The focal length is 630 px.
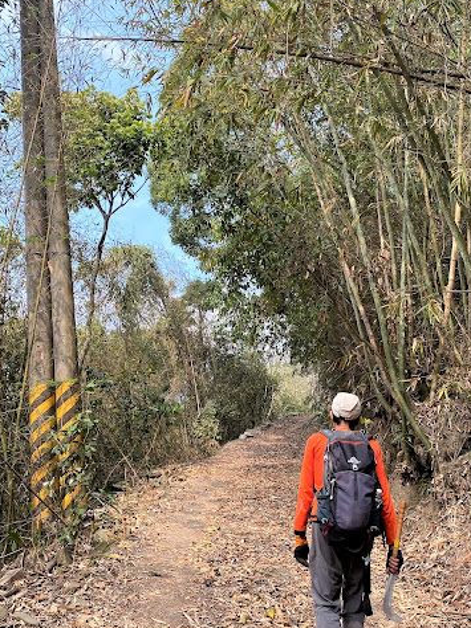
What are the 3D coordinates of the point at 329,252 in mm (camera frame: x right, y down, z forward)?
(1199, -779, 8019)

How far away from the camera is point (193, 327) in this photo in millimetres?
15468

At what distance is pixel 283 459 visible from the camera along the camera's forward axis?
11.4m

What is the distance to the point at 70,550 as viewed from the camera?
203 inches

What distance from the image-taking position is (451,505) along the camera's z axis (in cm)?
544

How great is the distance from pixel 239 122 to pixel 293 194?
1.83m

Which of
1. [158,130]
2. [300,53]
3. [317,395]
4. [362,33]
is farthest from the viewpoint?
[317,395]

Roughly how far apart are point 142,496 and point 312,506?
5.21 meters

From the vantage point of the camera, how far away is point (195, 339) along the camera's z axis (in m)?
15.5

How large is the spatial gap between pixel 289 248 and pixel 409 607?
559 cm

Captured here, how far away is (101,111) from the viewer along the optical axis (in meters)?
10.5

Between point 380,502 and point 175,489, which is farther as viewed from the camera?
point 175,489

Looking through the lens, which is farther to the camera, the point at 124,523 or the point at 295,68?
the point at 124,523

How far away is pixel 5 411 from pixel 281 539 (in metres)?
3.01

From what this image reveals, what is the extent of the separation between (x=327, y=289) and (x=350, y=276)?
83.2 inches

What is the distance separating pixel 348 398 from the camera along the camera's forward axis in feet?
10.3

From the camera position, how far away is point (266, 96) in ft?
13.0

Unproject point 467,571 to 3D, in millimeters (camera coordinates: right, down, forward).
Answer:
(1696, 1884, 4465)

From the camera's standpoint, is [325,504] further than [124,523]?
No

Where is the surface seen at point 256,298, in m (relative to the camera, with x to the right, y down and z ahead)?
(0.36, -0.25, 10.73)

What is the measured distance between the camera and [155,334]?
1296 cm

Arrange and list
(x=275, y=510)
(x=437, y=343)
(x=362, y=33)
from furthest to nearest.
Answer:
(x=275, y=510), (x=437, y=343), (x=362, y=33)

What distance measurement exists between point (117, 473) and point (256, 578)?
4375mm
